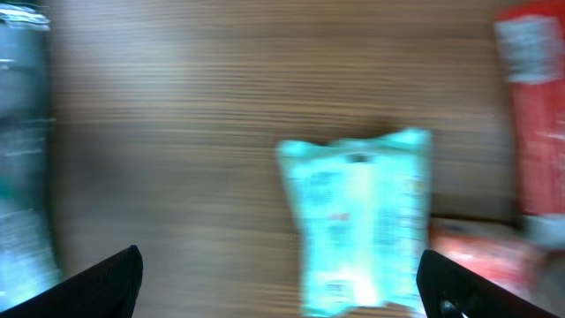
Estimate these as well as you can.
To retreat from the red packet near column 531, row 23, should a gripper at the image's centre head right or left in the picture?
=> Left.
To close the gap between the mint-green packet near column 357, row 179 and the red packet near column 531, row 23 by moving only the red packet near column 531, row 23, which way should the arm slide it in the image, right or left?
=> Left.
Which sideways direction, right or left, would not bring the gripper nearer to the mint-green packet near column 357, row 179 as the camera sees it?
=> Left.
